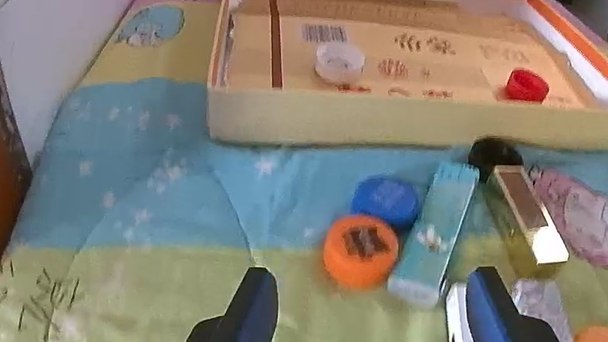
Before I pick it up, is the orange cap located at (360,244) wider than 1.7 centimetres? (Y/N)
Y
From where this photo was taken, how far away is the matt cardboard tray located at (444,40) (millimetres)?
The camera is 355 millimetres from the matt cardboard tray located at (444,40).
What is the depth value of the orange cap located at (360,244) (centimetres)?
It's 18.3 centimetres away.
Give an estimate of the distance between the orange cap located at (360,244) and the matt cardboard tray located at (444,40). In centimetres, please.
~22.2 centimetres
